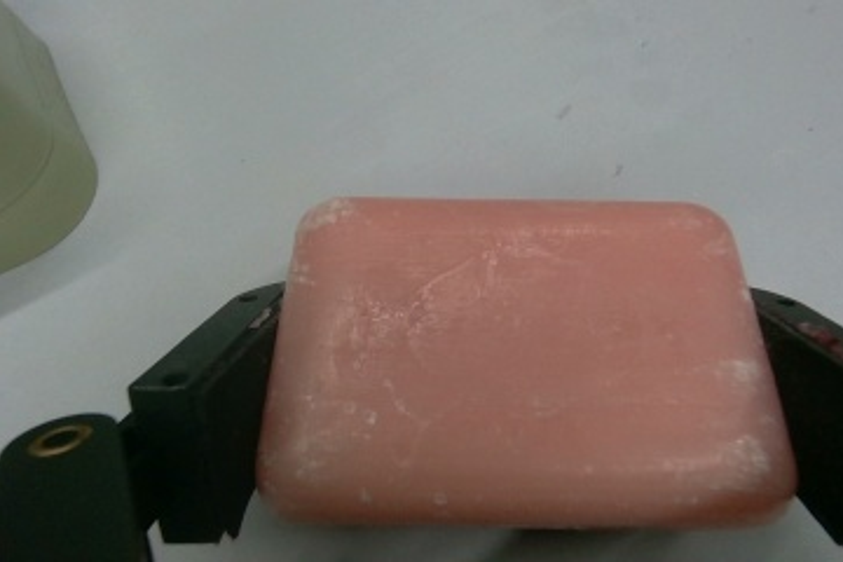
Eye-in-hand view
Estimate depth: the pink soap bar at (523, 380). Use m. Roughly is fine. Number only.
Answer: 0.06
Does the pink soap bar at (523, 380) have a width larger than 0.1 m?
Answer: No
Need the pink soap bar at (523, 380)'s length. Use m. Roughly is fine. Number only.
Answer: 0.07
